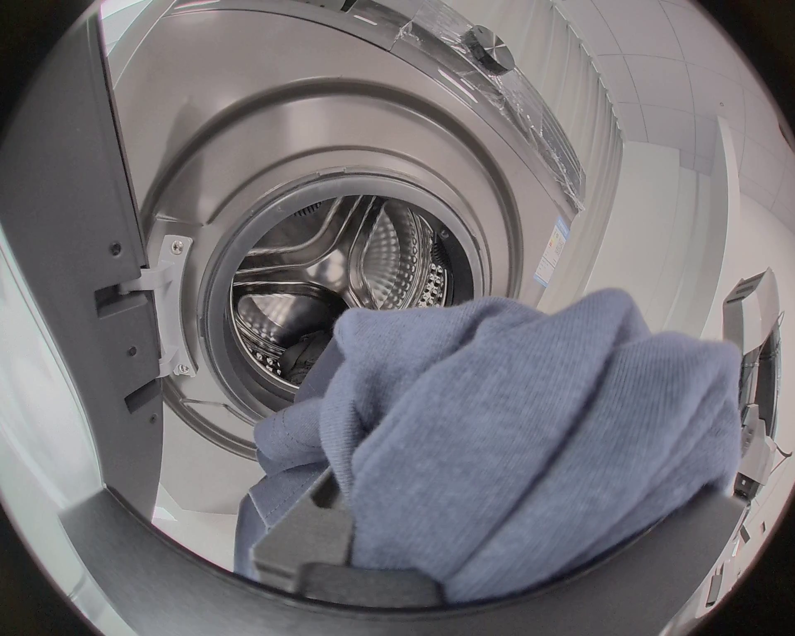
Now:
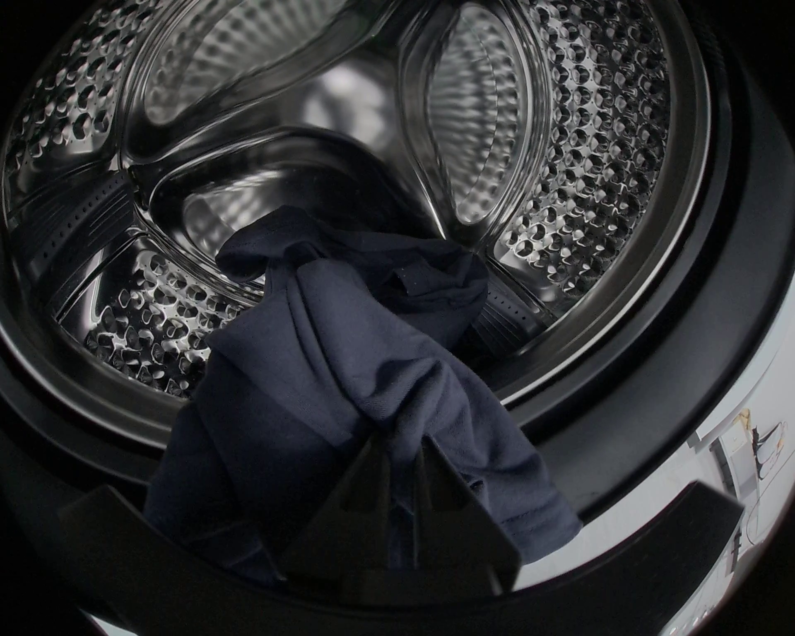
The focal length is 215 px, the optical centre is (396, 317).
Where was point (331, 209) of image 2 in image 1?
[313, 313]
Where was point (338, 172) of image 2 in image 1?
[318, 297]
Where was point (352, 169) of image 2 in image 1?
[324, 296]
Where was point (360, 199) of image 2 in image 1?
[327, 309]
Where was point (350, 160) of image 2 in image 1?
[323, 292]
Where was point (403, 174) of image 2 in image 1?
[346, 298]
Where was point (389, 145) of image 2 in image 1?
[340, 287]
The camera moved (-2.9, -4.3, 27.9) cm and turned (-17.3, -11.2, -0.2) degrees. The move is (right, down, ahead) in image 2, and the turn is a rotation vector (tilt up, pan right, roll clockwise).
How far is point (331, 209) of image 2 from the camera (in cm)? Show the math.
Same point in image 1: (313, 313)
Lens distortion: too large to triangulate
Depth: about 21.2 cm
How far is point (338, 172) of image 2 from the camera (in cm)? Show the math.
Same point in image 1: (318, 297)
Lens distortion: too large to triangulate
Depth: about 18.9 cm
